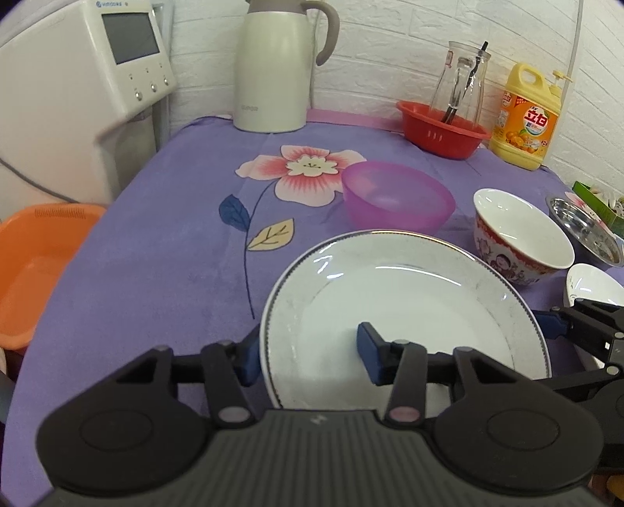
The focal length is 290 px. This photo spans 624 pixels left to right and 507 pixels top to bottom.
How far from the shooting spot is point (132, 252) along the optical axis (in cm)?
20.0

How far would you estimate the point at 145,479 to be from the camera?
34 millimetres

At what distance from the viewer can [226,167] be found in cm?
32.0

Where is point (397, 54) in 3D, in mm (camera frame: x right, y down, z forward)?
(151, -411, 463)

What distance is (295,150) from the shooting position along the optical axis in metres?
0.370

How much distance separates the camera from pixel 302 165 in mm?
343

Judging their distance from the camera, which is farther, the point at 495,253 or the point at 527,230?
the point at 527,230

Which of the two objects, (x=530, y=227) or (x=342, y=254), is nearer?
(x=342, y=254)

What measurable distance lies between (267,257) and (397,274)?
95 millimetres

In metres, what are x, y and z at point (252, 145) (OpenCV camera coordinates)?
(-0.098, -0.160, 0.379)

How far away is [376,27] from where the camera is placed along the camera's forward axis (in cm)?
42.4

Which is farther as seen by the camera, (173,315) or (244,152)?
(244,152)

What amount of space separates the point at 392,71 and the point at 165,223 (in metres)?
0.519

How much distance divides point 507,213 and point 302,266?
0.225 meters

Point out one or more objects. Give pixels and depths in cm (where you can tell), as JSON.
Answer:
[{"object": "large white plate", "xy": [406, 312], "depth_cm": 17.7}, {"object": "red basket", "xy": [443, 133], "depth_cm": 40.8}, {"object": "white appliance", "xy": [78, 78]}, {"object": "pink plastic bowl", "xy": [398, 201], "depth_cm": 28.4}, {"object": "orange basin", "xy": [35, 273]}, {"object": "cream thermos", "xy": [277, 66], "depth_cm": 36.5}]

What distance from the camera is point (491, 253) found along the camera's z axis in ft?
0.687

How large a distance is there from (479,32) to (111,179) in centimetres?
77.5

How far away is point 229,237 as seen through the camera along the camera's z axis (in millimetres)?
227
